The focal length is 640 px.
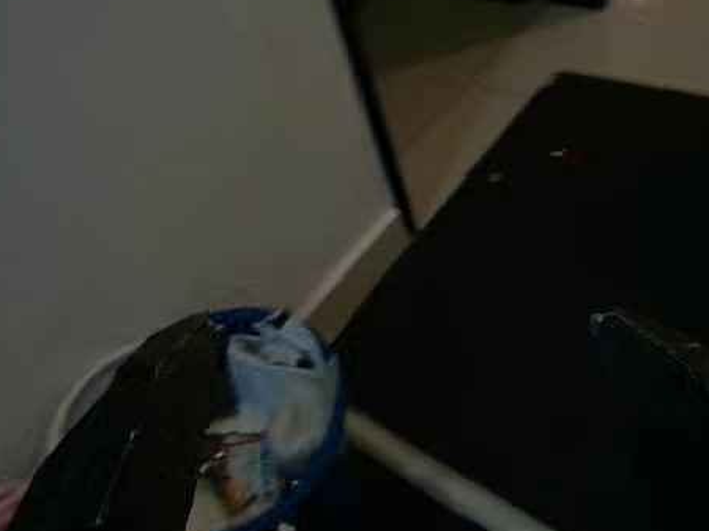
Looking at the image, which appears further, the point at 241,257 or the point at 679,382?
the point at 241,257

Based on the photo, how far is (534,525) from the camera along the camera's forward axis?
80.7 centimetres

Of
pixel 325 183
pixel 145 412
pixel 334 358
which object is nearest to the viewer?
pixel 145 412

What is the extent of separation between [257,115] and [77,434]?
0.777 meters

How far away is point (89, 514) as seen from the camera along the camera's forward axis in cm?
6.8

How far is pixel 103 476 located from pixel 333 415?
0.624m

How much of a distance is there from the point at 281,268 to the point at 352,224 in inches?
6.22

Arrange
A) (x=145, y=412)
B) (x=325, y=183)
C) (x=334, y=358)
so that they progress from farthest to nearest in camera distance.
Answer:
(x=325, y=183) > (x=334, y=358) > (x=145, y=412)

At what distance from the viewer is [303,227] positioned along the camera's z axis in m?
0.951

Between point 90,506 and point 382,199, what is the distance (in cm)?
102.1

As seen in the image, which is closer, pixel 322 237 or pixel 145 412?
pixel 145 412

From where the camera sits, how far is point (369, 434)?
930mm

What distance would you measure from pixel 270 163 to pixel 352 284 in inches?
10.65

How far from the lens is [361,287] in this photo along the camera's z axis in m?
1.062

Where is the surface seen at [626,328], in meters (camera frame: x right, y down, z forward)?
(0.042, 0.010, 0.099)

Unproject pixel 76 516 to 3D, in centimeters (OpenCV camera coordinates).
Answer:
(-2.9, 2.6, 6.8)

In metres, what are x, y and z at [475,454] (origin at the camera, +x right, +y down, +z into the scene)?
(0.164, 0.256, 0.877)

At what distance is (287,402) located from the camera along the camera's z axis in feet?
2.329

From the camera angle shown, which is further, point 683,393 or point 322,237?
point 322,237

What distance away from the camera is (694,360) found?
3.33 inches

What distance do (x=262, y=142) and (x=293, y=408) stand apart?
0.349 meters

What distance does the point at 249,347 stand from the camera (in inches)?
29.21

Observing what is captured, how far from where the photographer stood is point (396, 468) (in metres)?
0.892
